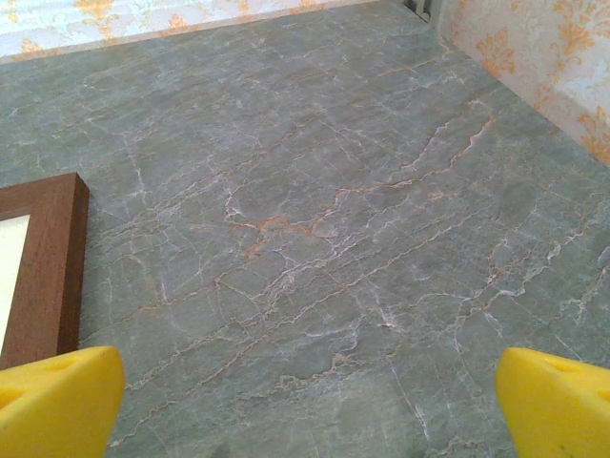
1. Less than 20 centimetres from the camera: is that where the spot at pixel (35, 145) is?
no
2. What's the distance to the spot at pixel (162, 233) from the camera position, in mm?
approximately 201 millimetres
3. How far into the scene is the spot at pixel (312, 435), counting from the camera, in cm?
approximately 13.8 centimetres
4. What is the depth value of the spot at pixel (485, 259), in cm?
approximately 18.5 centimetres
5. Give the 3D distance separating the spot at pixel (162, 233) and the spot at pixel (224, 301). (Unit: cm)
approximately 5.7 centimetres
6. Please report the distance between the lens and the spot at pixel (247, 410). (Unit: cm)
approximately 14.4 centimetres
